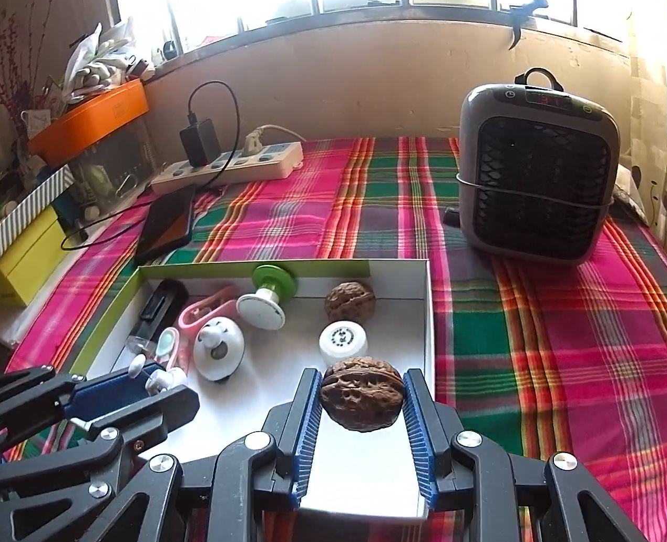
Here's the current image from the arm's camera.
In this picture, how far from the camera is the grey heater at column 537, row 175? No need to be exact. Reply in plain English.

17 centimeters from the camera.

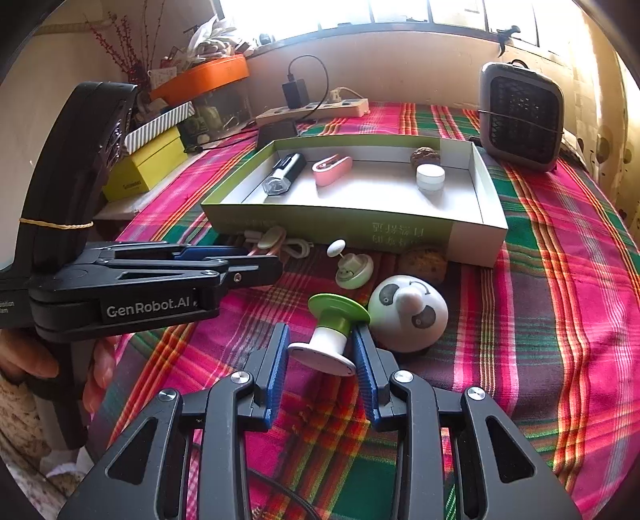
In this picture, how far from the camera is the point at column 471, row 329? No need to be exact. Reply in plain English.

12 centimeters from the camera.

